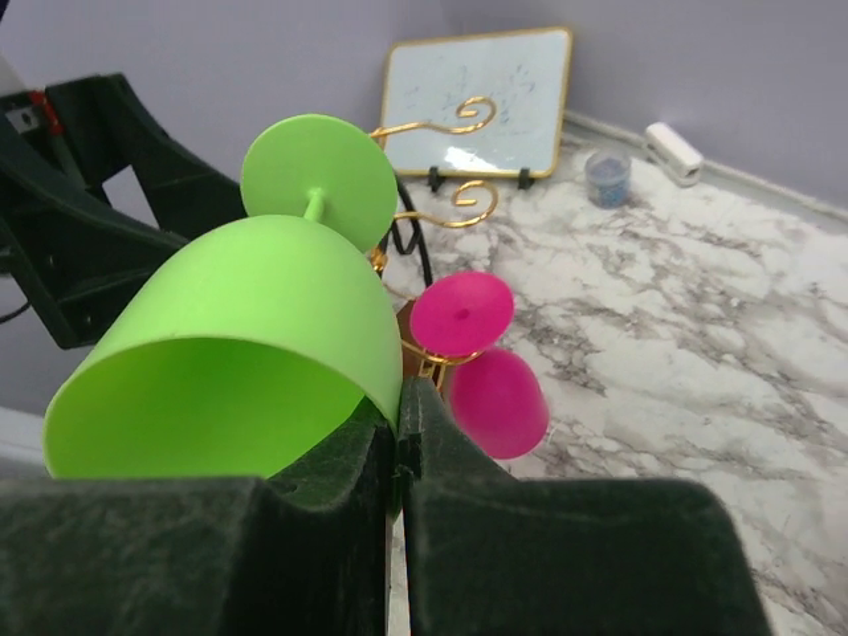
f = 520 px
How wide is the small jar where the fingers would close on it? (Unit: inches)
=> Just about 2.2 inches.
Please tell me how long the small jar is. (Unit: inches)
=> I'd say 3.1 inches.
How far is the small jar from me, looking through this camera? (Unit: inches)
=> Approximately 27.3 inches.
